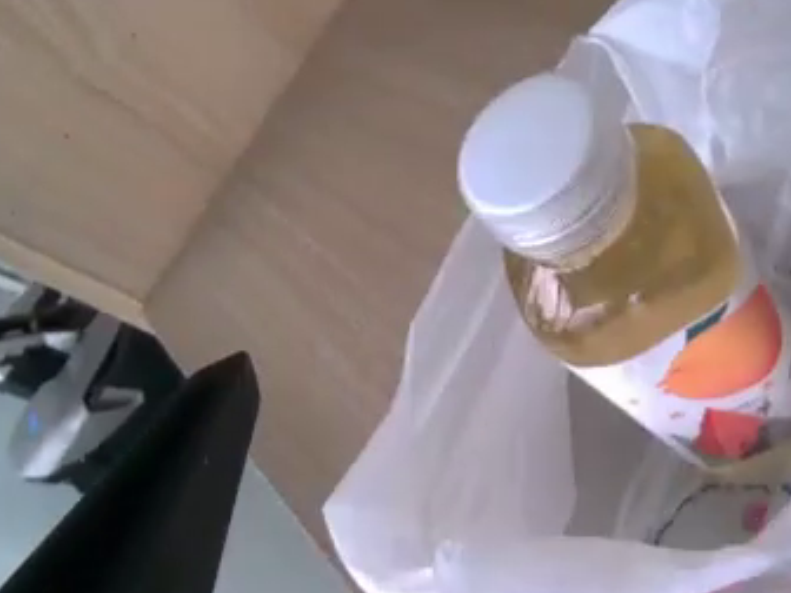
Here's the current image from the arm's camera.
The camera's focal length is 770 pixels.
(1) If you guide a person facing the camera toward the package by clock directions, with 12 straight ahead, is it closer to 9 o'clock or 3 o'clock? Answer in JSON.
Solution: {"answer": "9 o'clock"}
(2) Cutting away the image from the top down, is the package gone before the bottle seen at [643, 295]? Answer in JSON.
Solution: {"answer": "no"}
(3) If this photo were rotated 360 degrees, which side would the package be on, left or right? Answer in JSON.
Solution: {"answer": "right"}
